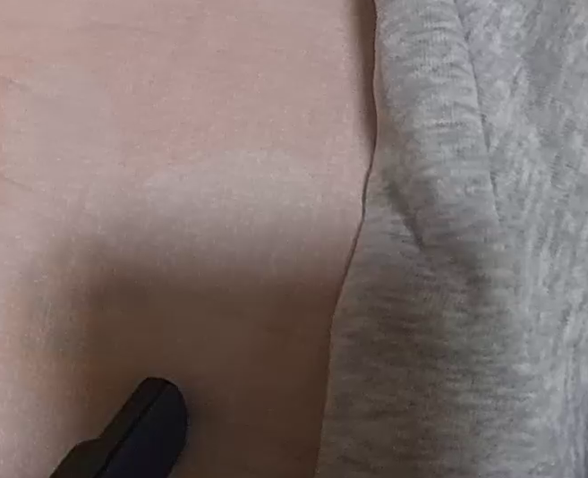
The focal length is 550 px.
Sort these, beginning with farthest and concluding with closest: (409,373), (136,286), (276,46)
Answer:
(276,46) > (136,286) > (409,373)

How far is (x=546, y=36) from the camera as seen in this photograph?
10.7cm

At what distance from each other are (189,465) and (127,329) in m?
0.031

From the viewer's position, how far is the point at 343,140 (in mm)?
129

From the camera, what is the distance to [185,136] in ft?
0.426

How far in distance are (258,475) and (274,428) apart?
0.010 metres

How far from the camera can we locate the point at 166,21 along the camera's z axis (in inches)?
5.63

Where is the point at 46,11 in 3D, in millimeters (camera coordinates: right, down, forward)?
(-79, -67, 145)

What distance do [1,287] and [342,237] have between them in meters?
0.081

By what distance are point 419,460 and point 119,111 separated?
0.347 feet

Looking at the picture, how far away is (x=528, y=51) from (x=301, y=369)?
8.4 cm

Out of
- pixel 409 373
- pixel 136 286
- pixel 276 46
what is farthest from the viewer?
pixel 276 46

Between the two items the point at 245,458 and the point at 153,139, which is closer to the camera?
the point at 245,458

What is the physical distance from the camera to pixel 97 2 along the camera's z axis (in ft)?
0.480

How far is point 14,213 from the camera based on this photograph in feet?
0.402

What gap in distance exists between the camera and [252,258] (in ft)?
0.392

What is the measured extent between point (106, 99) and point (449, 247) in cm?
9.3

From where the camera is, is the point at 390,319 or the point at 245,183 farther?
the point at 245,183

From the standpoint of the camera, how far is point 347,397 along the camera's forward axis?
0.097 metres

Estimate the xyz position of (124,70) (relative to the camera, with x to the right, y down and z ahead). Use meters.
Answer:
(-0.046, -0.044, 0.137)

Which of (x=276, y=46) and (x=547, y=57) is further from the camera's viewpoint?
(x=276, y=46)

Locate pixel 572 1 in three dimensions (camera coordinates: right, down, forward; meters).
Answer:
(0.063, -0.057, 0.108)

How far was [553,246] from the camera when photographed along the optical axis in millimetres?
94
